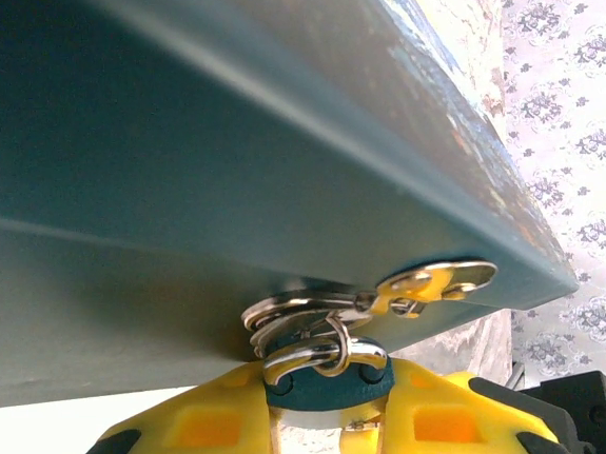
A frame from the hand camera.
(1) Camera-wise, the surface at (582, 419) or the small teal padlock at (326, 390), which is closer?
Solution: The small teal padlock at (326, 390).
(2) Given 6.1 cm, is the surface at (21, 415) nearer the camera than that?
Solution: Nope.
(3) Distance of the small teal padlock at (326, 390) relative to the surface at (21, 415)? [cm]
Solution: 10.0 cm.
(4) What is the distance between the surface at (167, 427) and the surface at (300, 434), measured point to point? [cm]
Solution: 2.0 cm.
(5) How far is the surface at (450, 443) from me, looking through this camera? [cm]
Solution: 5.7 cm.
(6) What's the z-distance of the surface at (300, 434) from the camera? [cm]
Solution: 6.2 cm.
